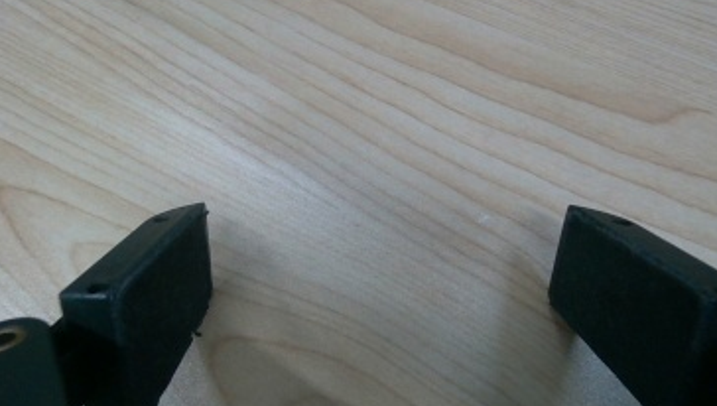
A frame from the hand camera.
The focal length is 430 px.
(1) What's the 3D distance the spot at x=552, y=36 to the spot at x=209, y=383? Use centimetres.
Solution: ~14.6 centimetres
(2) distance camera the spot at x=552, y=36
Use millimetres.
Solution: ~146 millimetres
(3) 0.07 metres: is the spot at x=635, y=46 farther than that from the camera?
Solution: yes
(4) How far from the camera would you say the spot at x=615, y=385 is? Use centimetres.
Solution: ~9.4 centimetres
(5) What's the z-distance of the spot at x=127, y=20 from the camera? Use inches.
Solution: ~5.7 inches
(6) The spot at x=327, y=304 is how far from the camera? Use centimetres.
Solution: ~10.0 centimetres
